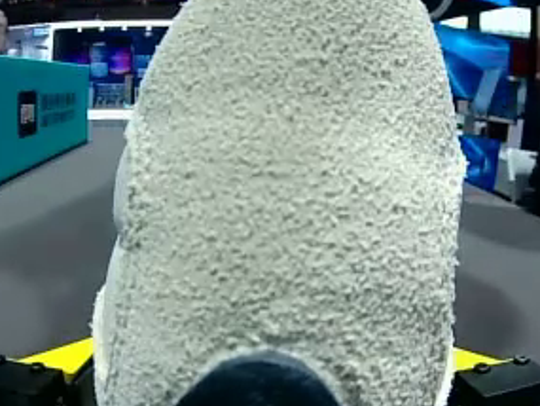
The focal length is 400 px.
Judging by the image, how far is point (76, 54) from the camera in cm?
469.5

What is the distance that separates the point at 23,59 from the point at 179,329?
18.34 inches

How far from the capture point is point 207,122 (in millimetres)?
67

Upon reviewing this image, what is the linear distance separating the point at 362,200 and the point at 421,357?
0.097 ft

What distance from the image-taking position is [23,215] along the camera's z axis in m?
0.29

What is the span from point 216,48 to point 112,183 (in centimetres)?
38.5

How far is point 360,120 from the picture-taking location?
2.60 inches

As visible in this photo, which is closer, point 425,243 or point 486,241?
point 425,243

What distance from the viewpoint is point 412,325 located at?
6.3cm

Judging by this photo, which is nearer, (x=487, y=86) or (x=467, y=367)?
(x=467, y=367)

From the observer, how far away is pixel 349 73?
67 mm

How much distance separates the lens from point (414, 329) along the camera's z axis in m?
0.06

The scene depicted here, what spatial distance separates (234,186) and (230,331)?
0.076 feet

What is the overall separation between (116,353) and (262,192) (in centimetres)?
3.9

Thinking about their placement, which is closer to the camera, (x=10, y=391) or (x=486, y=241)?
(x=10, y=391)

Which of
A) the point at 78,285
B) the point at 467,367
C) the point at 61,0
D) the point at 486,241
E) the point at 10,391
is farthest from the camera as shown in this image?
the point at 61,0

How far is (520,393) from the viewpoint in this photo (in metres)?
0.06

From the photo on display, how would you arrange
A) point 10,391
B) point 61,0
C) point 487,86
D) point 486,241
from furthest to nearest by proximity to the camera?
point 61,0 → point 487,86 → point 486,241 → point 10,391

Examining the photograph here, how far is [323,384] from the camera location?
5.8 cm

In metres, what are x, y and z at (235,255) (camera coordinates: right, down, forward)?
(-0.005, 0.008, 0.063)

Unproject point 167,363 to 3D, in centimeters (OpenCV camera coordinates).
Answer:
(-1.7, 2.6, 6.1)

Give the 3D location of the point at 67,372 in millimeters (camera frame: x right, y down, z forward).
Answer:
(-47, 39, 78)

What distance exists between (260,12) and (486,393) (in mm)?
85
